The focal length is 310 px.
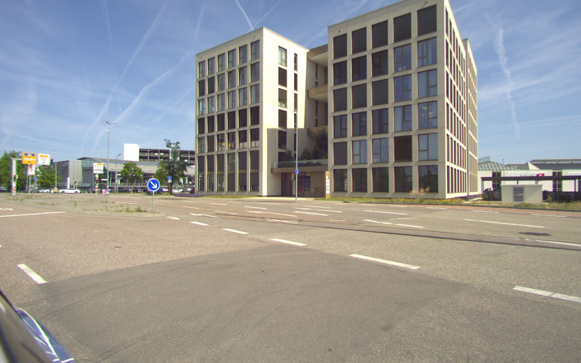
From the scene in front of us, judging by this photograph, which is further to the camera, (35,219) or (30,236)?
(35,219)

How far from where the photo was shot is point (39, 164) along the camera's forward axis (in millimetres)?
48453

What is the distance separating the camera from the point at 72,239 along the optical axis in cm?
907

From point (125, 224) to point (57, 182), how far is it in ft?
260

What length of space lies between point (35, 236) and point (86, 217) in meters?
7.12

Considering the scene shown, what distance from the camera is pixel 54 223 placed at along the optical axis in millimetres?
13774

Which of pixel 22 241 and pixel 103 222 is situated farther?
pixel 103 222

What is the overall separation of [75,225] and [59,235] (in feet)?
10.2

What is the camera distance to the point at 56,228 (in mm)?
11512

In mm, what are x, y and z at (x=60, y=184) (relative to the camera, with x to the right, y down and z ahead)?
(-60181, 795, 71675)

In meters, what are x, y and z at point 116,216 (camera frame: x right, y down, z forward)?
(-9.87, 1.77, 15.48)

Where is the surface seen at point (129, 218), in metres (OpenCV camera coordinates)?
(-8.96, 1.83, 15.12)

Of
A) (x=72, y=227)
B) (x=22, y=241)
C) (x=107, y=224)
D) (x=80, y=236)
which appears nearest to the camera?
(x=22, y=241)

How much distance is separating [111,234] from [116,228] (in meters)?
1.85

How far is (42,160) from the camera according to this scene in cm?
4876

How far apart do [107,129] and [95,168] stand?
8585mm

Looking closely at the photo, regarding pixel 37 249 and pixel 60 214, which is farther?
pixel 60 214

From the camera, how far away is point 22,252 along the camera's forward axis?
23.6 feet

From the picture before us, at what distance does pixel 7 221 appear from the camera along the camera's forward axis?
48.0ft

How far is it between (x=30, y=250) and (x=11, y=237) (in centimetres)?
361

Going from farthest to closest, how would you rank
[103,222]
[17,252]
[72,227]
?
[103,222] → [72,227] → [17,252]

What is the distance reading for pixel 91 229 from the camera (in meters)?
11.5

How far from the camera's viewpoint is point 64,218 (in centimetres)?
1602
